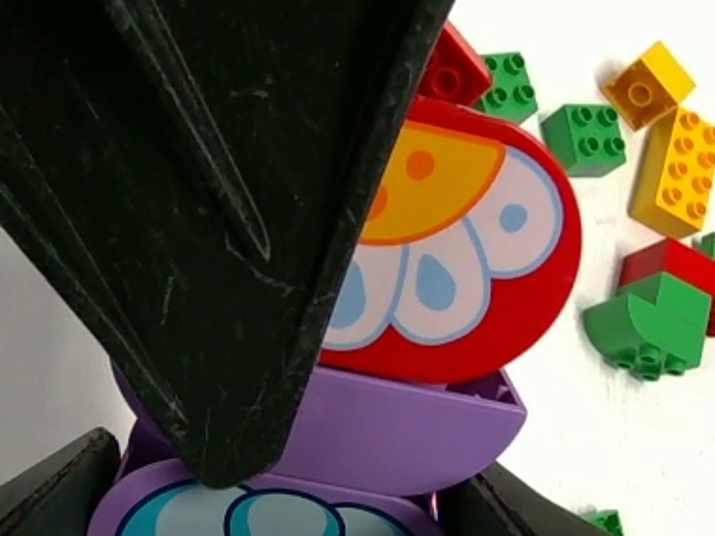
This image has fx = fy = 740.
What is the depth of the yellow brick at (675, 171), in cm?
37.5
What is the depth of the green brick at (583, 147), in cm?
37.0
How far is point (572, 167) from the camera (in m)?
0.370
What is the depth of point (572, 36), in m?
0.403
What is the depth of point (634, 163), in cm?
40.0
